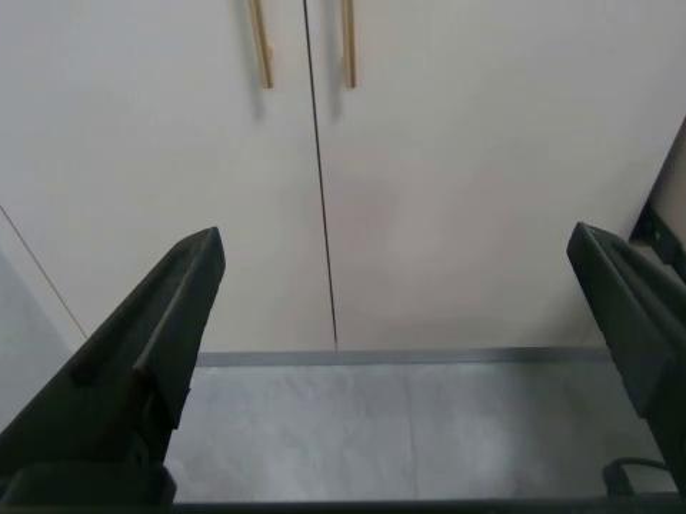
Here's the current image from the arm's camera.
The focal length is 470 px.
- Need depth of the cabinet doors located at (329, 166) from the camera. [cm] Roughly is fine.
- 55 centimeters
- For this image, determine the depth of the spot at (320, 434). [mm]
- 748 millimeters
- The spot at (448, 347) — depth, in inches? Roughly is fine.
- 30 inches
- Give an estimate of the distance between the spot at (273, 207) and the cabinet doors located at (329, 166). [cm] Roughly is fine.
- 9 centimeters
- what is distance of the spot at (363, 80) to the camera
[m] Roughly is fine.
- 0.49 meters
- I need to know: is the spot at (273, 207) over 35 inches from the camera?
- no
